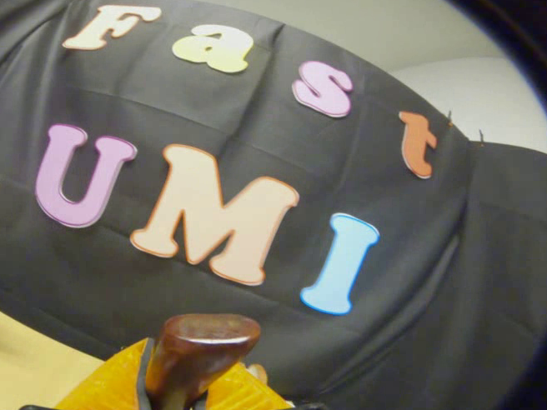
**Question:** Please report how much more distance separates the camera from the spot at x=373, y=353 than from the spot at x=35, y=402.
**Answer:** approximately 54.3 cm

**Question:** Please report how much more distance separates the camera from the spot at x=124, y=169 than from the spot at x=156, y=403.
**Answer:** approximately 50.3 cm

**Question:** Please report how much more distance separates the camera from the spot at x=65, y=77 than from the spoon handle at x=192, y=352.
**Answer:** approximately 45.0 cm

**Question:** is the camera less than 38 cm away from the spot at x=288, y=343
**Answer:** no

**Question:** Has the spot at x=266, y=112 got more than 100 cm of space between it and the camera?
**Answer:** no

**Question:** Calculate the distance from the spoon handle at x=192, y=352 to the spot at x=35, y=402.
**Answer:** approximately 51.2 cm

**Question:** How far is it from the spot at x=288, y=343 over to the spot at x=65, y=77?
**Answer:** approximately 107.8 cm

